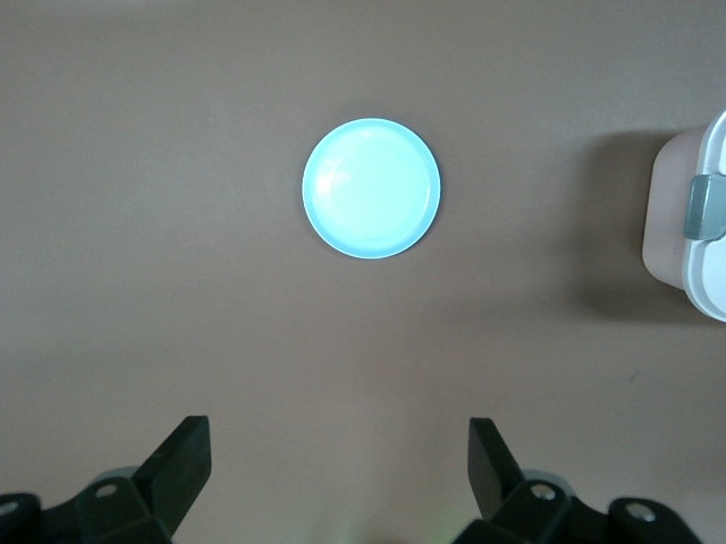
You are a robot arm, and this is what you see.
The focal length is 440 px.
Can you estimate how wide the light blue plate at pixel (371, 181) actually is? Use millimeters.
183
